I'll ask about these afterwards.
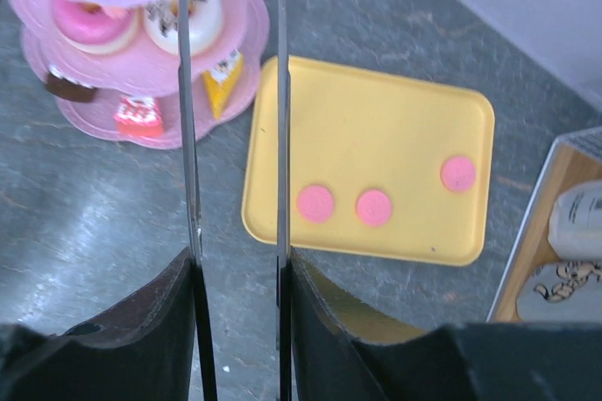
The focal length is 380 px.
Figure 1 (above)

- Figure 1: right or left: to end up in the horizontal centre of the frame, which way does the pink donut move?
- right
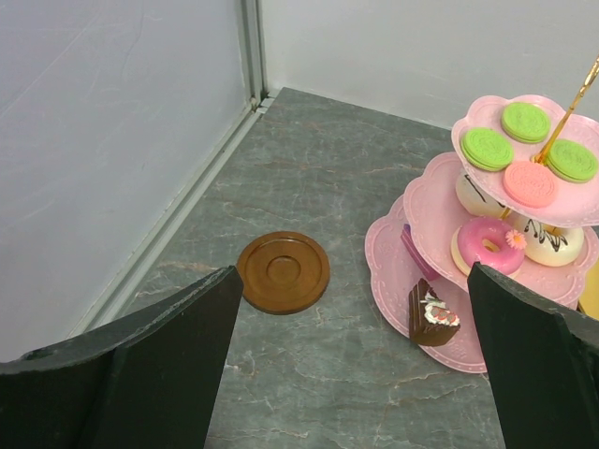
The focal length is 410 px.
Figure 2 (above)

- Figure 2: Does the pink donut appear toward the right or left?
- right
